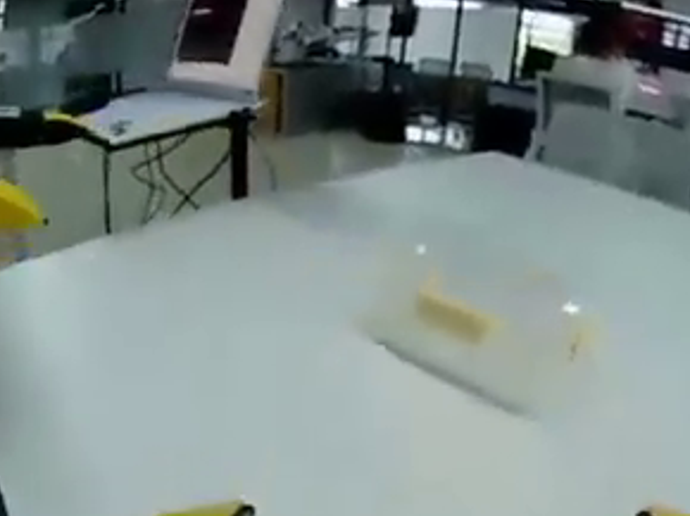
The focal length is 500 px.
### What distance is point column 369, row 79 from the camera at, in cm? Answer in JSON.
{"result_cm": 548.3}

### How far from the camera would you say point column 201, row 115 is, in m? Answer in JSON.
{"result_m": 0.733}

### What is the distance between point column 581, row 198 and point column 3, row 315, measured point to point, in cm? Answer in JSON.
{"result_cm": 98.9}

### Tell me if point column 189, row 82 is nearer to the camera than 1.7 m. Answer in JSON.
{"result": true}

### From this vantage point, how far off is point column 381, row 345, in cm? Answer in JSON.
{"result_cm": 43.8}

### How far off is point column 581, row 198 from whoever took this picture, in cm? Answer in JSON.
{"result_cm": 93.0}

